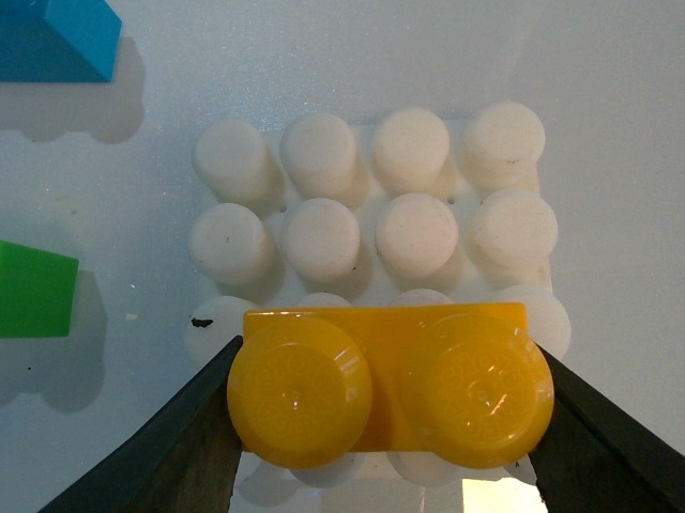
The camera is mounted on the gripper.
Q: If you listed the objects in the order a Hebrew reader scans a line, which comes last, the yellow block at x=447, y=379 or the blue brick at x=54, y=40?
a: the blue brick
b: the yellow block
A: a
Q: Splitting the image down the middle and listing items per half, on which half's list, right or left, does the yellow block at x=447, y=379 not appear?
a: right
b: left
A: b
Q: Subtracting the camera distance of the yellow block at x=447, y=379 from that of the blue brick at x=54, y=40, is the result positive or negative?
a: positive
b: negative
A: a
Q: Is it correct to say that the green brick at x=36, y=278 sits farther from the camera than the yellow block at x=447, y=379?
a: yes
b: no
A: a
Q: Turn this picture through a half turn: is the green brick at x=36, y=278 then on the left or right of it?
a: right
b: left
A: a
Q: Reading the picture downward from its upper edge, which comes last, the green brick at x=36, y=278 or the yellow block at x=447, y=379?
a: the green brick
b: the yellow block
A: b
